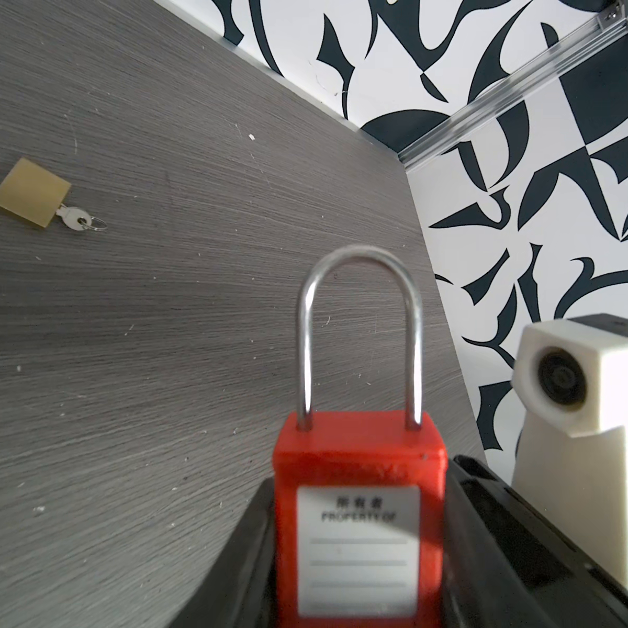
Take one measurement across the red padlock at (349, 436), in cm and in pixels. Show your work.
Physical span ≈ 3.8 cm
Edge pixels: (279, 436), (440, 436)
Apparent span = 440 - 279 = 161 px
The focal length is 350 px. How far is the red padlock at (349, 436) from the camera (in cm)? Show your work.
Distance = focal length × physical span / apparent span = 350 × 3.8 / 161 = 8.3 cm
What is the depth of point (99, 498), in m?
0.203
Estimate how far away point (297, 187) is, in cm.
43.8
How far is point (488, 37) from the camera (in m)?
0.560
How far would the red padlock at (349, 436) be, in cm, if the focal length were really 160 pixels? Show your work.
Distance = focal length × physical span / apparent span = 160 × 3.8 / 161 = 3.8 cm
